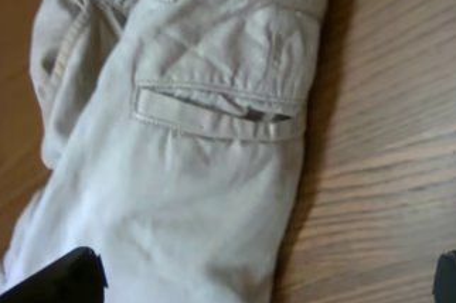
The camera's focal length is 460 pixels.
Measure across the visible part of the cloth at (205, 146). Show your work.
Actual span ~ 17.8 cm
Edge pixels: (39, 102), (299, 171)
Apparent span = sqrt((299 - 39)**2 + (171 - 102)**2) = 269 px
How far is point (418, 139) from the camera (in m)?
0.298
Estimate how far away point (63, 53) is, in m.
0.299
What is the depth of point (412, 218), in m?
0.295
